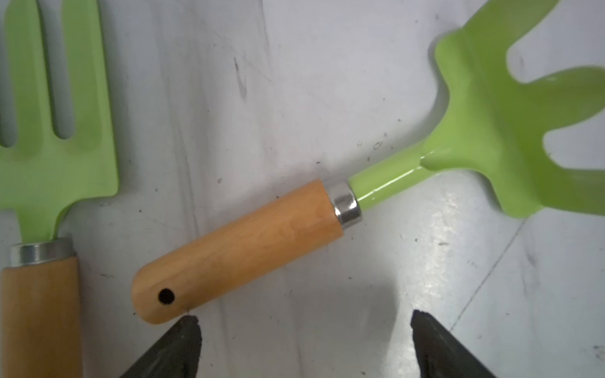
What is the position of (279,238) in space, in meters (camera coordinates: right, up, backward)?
(-0.008, -0.015, -0.085)

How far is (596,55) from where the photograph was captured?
0.309 feet

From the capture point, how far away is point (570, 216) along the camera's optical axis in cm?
10.0

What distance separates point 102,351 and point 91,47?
11.7 centimetres

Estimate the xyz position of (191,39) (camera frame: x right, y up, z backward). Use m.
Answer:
(-0.043, 0.055, -0.097)

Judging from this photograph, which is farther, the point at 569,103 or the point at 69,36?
the point at 69,36

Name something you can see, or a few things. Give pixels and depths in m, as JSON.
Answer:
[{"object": "green rake", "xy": [250, 243], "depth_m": 0.085}, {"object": "green hand fork", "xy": [29, 110], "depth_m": 0.097}]

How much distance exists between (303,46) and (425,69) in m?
0.047

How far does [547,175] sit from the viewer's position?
88 millimetres

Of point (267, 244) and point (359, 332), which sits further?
point (359, 332)

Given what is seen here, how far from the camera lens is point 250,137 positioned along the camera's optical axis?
10.0 cm

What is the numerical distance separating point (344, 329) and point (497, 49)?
0.110 meters

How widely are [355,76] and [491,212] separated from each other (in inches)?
2.83

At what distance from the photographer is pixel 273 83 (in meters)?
0.098

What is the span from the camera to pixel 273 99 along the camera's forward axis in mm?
98

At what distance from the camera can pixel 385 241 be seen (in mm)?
102

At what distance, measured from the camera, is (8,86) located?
9.9cm
